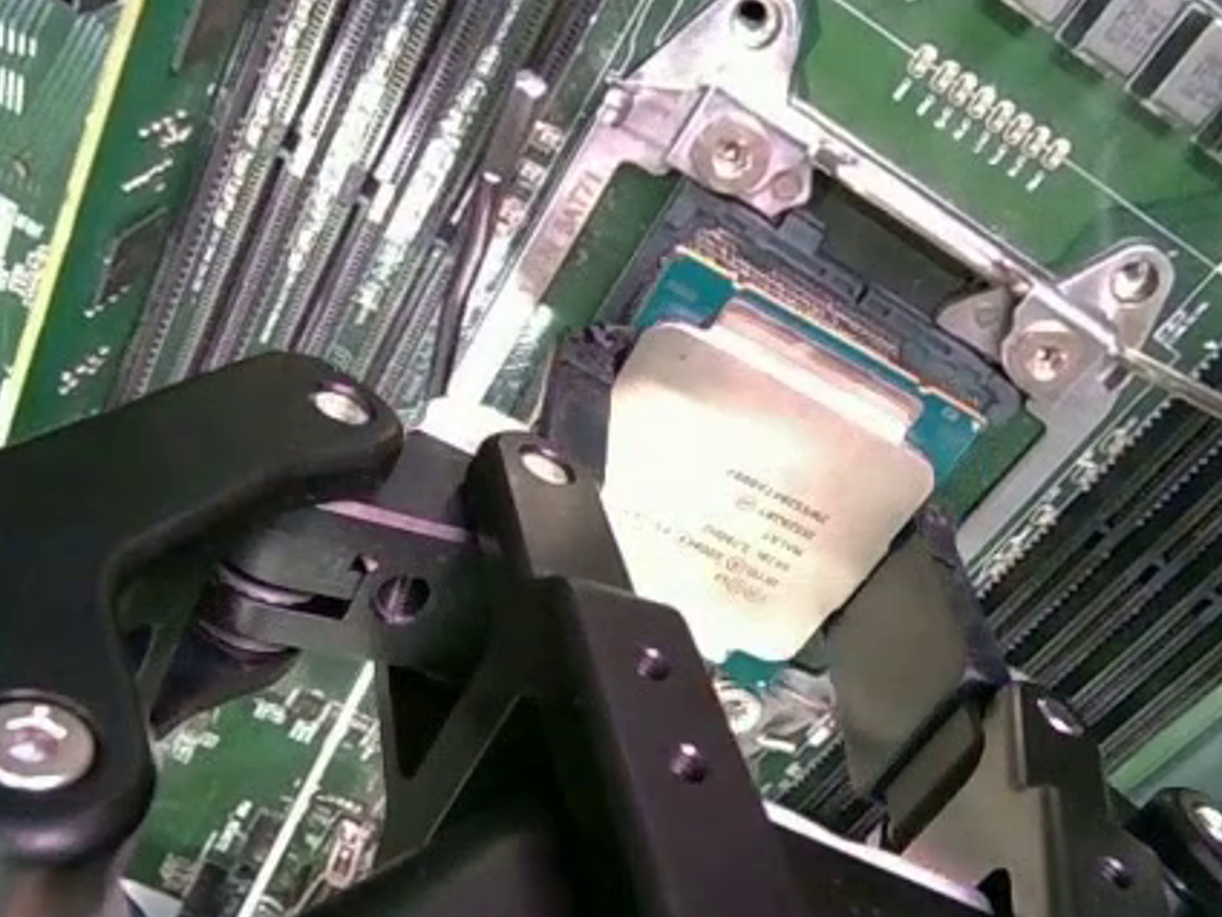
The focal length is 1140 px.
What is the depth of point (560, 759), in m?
0.081
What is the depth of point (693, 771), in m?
0.080
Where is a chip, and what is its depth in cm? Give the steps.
Location: (134, 252)
Edge pixels: (98, 308), (162, 212)
Apparent size = √((162 − 98)² + (308 − 212)²) = 115 px
Physical size ≈ 1.4 cm
Distance from the camera = focal length × physical size / apparent size = 1140 × 1.4 / 115 = 13.9 cm
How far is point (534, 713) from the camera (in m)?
0.089
